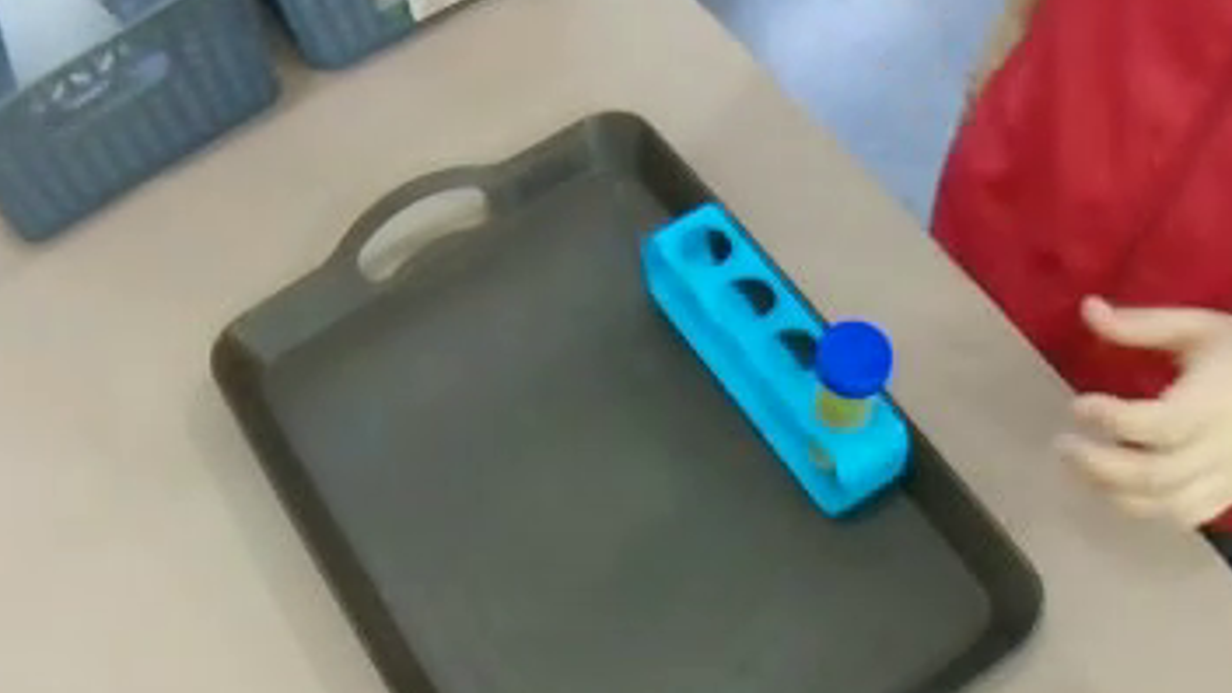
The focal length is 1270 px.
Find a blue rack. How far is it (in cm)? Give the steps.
Pixel: (712, 278)
Opposite edges: (671, 226), (881, 488)
Apparent span = √((881 - 671)² + (488 - 226)²) = 336 px
Actual span ≈ 17.4 cm
Distance from the camera = focal length × actual span / apparent span = 1270 × 17.4 / 336 = 65.8 cm
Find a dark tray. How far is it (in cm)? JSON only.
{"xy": [624, 635], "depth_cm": 61.5}
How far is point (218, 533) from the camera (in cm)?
65.8
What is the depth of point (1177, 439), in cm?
53.1
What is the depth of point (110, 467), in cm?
68.0
